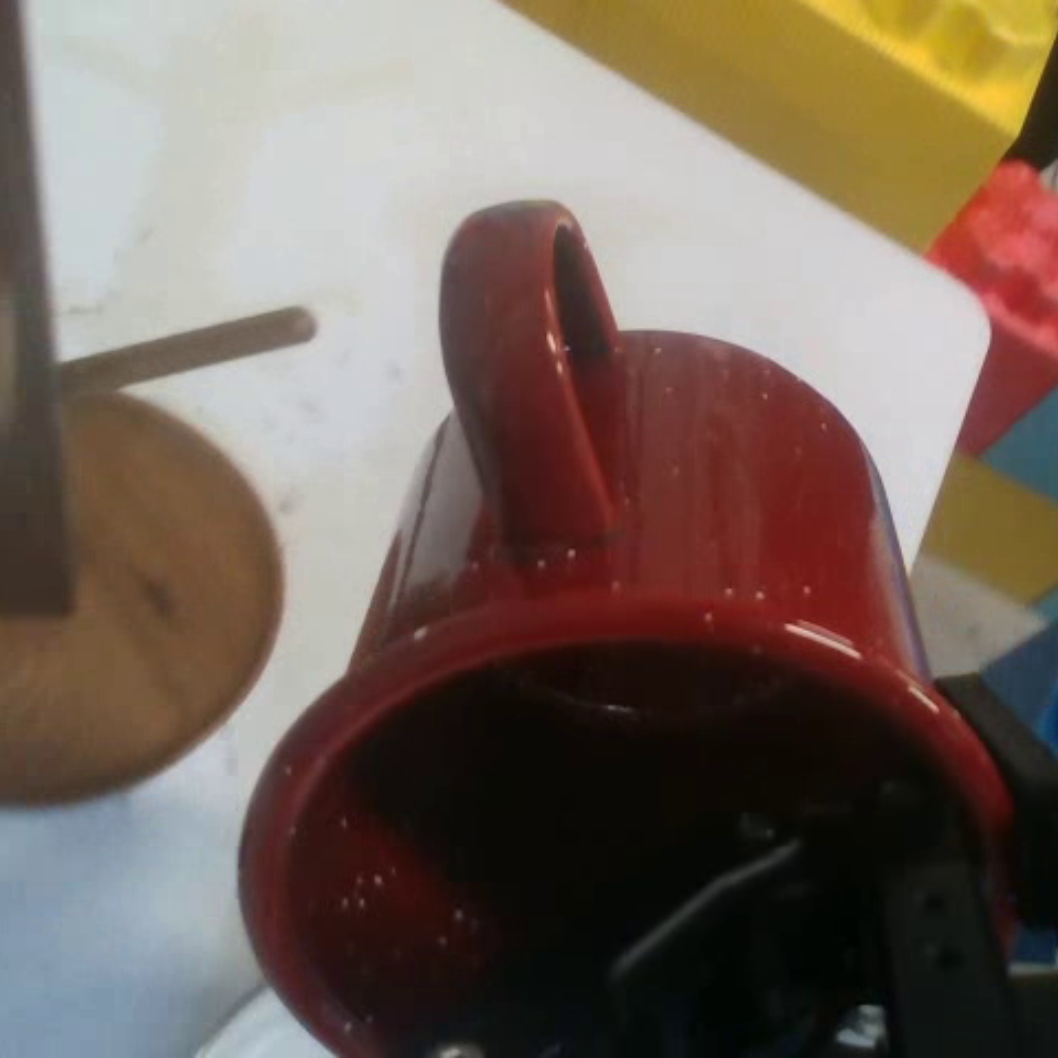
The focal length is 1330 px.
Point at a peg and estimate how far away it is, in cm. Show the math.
Location: (190, 347)
Edge pixels: (62, 382), (314, 319)
Apparent span = sqrt((314 - 62)^2 + (382 - 319)^2) = 260 px
Actual span: about 6.2 cm
Depth = focal length * actual span / apparent span = 1330 * 6.2 / 260 = 31.7 cm
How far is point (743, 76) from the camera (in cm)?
93.4
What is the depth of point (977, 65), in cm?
89.4
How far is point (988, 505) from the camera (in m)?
1.23
